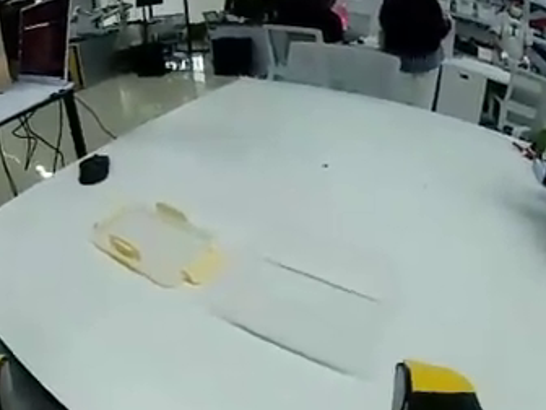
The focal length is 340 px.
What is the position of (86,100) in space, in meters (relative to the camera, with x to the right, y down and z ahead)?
(-2.111, -1.235, 3.421)

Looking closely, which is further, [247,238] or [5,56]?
[5,56]

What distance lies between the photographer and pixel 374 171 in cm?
67.7

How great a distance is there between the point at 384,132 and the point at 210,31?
401.6 cm

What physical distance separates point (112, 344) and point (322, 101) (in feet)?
3.091

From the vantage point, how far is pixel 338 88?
1.218 m

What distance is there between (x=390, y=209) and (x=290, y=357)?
13.03 inches

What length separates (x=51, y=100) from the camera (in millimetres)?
646

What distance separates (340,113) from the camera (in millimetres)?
971

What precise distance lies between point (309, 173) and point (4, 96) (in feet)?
2.658

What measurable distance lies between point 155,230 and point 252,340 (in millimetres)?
234

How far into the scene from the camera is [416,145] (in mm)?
807

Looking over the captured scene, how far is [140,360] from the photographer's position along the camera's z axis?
30.8 centimetres

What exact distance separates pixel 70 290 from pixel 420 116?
105.2 cm

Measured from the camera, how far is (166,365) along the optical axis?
0.308 meters

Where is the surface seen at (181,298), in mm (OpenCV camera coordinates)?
(-105, 111, 385)

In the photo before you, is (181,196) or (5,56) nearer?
(181,196)

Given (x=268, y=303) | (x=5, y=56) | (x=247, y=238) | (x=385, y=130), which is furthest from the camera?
(x=5, y=56)

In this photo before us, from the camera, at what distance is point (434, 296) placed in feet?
1.336

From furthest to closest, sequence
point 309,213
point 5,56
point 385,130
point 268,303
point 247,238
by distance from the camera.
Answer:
1. point 5,56
2. point 385,130
3. point 309,213
4. point 247,238
5. point 268,303

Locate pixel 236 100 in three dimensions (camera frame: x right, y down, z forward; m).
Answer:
(-0.107, -0.327, 1.036)

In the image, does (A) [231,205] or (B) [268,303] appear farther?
(A) [231,205]

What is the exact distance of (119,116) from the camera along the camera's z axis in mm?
2941
